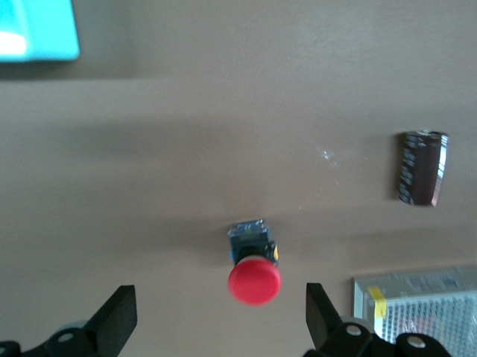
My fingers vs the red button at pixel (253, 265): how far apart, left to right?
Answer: right by 20 mm
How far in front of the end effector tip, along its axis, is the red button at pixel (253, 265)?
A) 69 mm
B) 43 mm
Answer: B) 43 mm
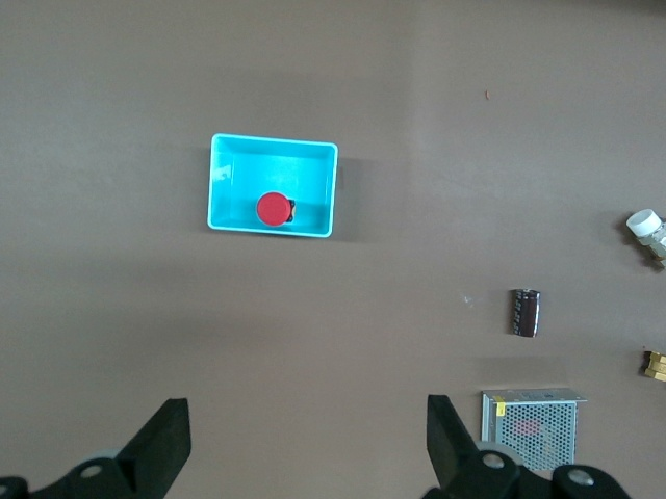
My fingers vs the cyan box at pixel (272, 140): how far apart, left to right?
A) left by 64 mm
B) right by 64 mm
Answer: A) left by 64 mm
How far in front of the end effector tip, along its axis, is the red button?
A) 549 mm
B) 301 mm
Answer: B) 301 mm
